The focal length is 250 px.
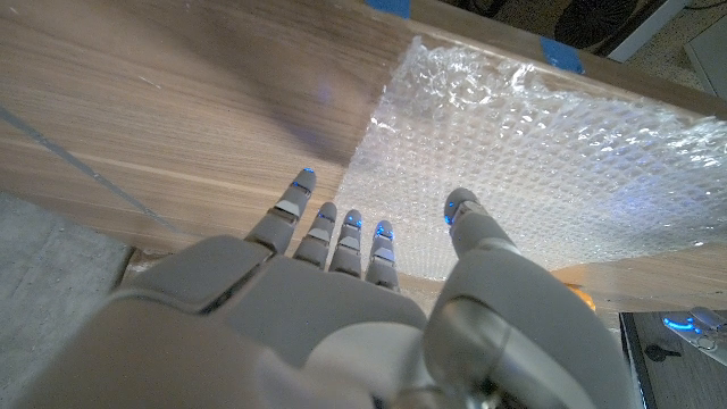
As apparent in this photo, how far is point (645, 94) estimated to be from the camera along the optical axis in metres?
0.142

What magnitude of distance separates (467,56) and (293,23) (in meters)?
0.091

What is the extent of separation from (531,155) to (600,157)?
49mm

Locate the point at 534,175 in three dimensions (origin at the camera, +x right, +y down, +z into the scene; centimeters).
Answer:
(14.1, -3.0, 21.4)

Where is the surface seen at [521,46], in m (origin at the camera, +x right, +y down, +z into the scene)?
(0.082, -0.082, 0.134)

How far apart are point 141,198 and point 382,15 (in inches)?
16.45

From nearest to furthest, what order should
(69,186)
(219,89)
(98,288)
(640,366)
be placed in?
(219,89), (69,186), (98,288), (640,366)

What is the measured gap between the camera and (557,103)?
15.1 cm

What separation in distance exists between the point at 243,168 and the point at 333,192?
0.312 feet

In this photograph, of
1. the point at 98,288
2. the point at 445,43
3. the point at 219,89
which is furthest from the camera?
the point at 98,288

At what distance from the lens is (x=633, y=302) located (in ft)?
2.071

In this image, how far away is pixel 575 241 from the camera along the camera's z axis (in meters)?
0.333

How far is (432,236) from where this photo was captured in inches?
14.63

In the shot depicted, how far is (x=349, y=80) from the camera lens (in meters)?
0.155

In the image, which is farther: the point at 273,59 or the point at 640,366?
the point at 640,366

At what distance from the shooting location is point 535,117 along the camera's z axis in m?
0.161

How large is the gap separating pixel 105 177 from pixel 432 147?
1.311ft

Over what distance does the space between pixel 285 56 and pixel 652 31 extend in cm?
127.9

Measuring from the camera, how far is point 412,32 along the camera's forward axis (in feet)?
0.414

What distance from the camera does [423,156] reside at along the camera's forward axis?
0.205 meters

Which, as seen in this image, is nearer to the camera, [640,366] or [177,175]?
[177,175]

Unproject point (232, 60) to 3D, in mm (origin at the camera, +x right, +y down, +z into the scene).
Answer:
(-82, -85, 152)

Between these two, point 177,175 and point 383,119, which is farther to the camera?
point 177,175
